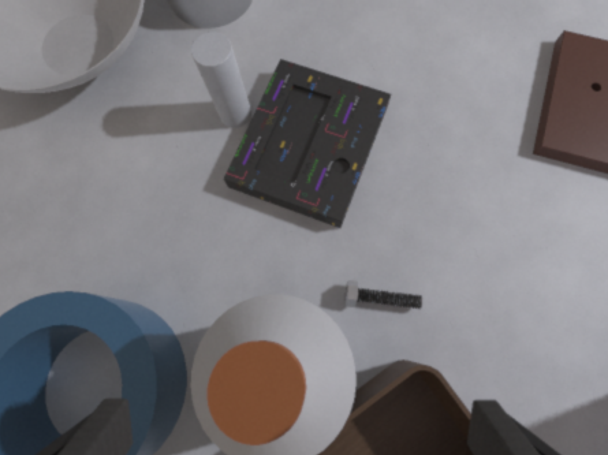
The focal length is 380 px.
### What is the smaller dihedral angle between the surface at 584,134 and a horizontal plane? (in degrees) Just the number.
0

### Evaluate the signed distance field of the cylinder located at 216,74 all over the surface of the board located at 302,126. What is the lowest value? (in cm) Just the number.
0.8

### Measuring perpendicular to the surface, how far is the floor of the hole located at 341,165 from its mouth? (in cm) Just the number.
0.4

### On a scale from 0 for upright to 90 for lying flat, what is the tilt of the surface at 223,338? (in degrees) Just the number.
37

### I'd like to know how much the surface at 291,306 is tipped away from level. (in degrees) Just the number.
53

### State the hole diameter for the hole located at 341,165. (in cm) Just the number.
1.2

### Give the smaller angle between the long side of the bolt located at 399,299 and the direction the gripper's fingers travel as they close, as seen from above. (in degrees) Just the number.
7

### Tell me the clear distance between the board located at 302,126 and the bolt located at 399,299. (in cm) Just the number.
3.9

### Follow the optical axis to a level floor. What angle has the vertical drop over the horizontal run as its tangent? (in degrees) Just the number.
73

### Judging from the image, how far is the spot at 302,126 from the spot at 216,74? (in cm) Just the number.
7.2

